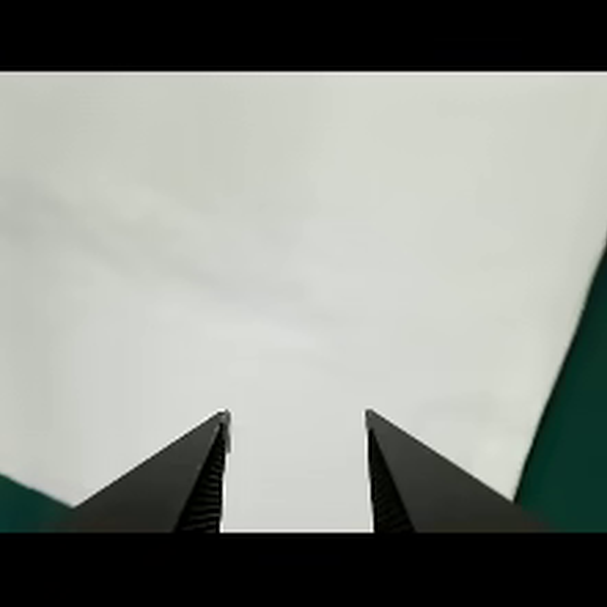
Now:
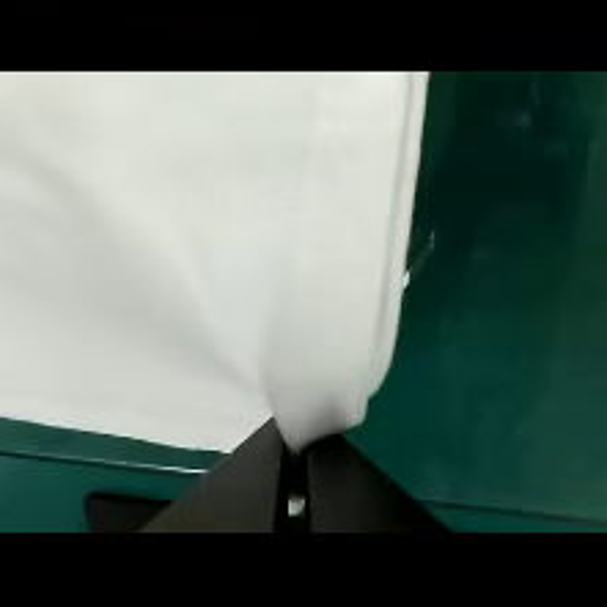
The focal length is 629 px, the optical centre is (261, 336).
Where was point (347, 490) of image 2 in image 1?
on the gripper
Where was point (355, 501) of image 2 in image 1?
on the gripper
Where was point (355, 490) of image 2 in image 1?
on the gripper
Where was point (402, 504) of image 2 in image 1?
on the gripper
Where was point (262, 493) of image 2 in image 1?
on the gripper
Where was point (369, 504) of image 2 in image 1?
on the gripper
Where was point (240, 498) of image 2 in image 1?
on the gripper
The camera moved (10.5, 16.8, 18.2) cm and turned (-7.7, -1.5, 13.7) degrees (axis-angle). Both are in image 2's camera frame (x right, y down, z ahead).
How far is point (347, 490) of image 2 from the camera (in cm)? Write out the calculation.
In image 1: it moves with the camera, so can't triangulate
Estimated depth ≈ 12.2 cm
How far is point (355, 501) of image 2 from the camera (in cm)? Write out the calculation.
In image 1: it moves with the camera, so can't triangulate
Estimated depth ≈ 11.6 cm
